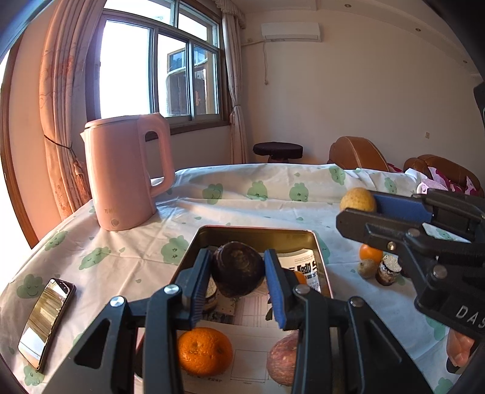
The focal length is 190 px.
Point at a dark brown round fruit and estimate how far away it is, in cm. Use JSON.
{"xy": [238, 267], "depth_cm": 10.9}
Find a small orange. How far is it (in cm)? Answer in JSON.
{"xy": [204, 349], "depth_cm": 10.5}
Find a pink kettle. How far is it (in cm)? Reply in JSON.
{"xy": [123, 193], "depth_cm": 29.4}
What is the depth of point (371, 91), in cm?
156.9
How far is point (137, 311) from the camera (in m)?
0.06
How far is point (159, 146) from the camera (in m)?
0.32
